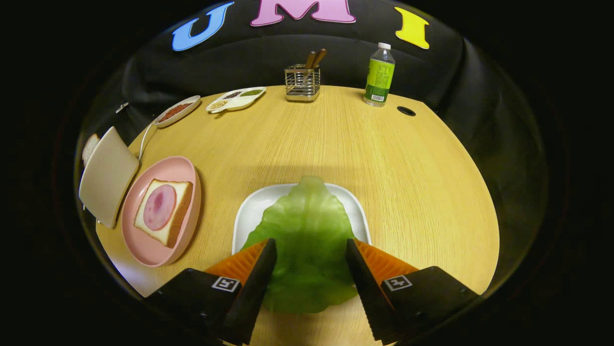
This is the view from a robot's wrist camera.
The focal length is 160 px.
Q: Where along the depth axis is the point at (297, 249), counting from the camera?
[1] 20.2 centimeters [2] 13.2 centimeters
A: 2
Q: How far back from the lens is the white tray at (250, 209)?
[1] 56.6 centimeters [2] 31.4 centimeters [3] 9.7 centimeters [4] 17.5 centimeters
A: 4
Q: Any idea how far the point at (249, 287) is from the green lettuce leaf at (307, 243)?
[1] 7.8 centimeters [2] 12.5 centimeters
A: 1
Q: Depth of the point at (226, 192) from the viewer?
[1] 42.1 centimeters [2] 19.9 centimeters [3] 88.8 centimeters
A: 2
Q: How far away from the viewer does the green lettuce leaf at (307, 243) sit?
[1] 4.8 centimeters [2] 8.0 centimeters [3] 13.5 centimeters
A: 3
